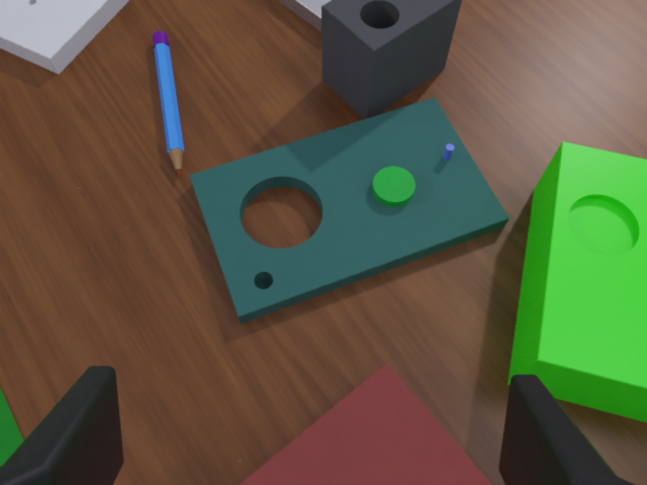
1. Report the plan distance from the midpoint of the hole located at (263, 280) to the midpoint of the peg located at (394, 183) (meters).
0.100 metres
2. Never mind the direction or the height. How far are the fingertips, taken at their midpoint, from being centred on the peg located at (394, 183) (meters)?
0.184 metres
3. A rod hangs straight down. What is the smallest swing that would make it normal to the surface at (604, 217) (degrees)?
0 deg
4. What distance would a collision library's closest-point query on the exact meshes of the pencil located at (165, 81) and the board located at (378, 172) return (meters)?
0.008 metres
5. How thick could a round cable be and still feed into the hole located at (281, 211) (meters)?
0.051 metres
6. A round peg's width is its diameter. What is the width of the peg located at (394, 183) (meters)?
0.026 metres
